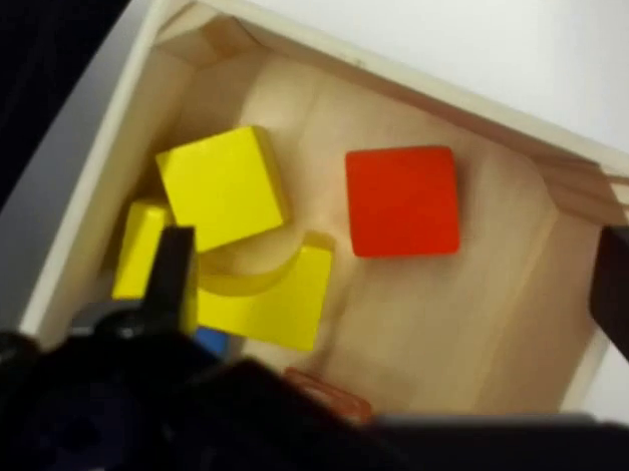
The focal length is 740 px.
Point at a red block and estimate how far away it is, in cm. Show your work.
Pixel: (404, 200)
Edges: (399, 147), (406, 257)
Size in the image = √((406 - 399)² + (257 - 147)²) = 110 px
Physical size ≈ 3.0 cm
Depth = focal length · physical size / size in the image = 740 · 3.0 / 110 = 20.2 cm
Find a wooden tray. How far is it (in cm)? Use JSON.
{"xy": [354, 57], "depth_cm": 16.9}
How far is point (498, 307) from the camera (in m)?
0.23
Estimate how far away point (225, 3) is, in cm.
17.1
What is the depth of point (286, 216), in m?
0.21
